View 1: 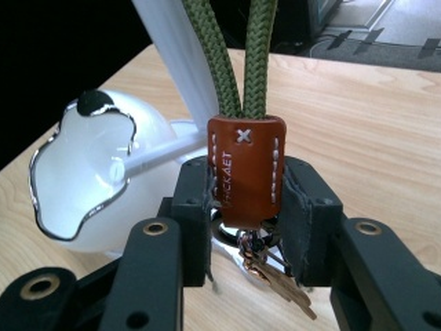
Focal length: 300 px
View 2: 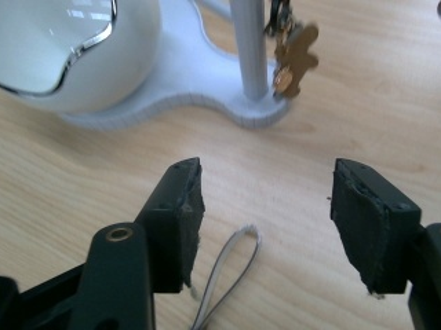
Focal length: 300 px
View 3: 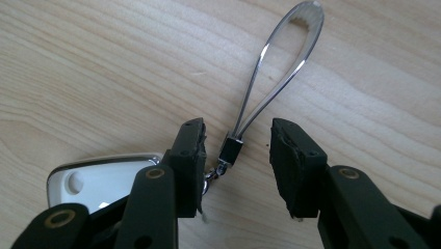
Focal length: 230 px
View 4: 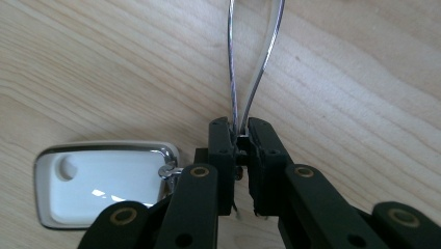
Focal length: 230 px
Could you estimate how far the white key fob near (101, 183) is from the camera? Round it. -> The white key fob near (101, 183) sits about 11 centimetres away.
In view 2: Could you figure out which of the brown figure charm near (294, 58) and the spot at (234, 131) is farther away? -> Looks like the spot at (234, 131).
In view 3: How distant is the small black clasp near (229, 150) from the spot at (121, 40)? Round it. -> About 9 centimetres apart.
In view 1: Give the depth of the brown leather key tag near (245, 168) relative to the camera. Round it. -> It's 8 centimetres away.
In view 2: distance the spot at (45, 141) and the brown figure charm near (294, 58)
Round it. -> approx 22 centimetres
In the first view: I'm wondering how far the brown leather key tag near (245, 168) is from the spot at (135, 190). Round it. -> That's roughly 13 centimetres.
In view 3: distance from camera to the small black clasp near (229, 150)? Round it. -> 12 centimetres or so.
